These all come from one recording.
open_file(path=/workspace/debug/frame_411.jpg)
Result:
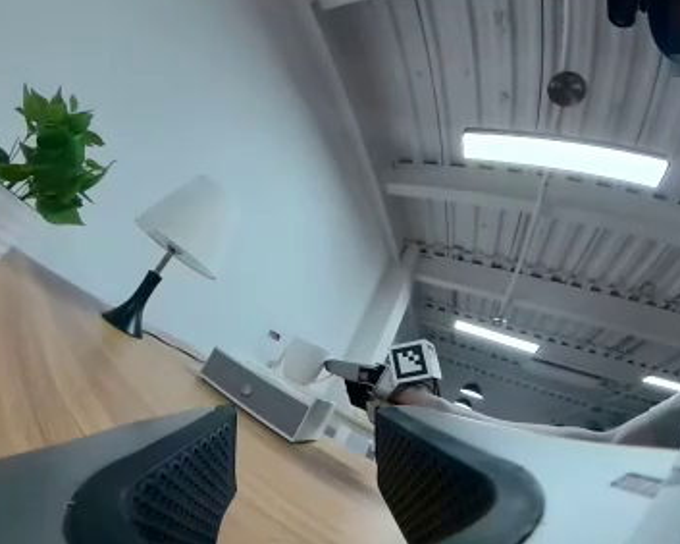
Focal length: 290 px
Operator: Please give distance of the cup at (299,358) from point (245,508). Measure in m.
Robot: 0.354 m
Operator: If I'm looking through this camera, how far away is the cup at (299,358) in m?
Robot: 0.542 m
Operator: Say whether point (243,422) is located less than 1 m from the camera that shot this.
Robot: yes
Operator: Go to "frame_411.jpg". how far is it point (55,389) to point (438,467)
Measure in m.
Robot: 0.270 m
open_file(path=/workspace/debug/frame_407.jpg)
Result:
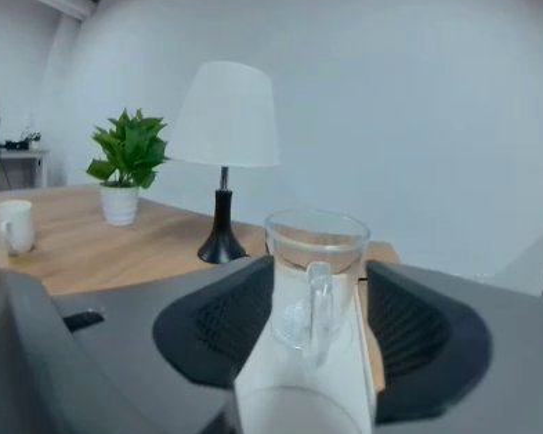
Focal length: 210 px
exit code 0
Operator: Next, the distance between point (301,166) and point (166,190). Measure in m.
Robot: 0.876 m
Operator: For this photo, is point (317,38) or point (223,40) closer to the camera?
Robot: point (317,38)
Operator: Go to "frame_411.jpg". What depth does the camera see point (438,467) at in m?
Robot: 0.079 m
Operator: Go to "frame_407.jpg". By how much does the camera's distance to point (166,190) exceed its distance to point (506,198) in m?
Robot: 0.659 m
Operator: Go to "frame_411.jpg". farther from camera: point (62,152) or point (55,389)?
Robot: point (62,152)
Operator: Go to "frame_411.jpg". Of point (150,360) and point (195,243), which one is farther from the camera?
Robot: point (195,243)
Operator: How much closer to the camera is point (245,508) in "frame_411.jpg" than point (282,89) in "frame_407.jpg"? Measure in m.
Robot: 0.722 m
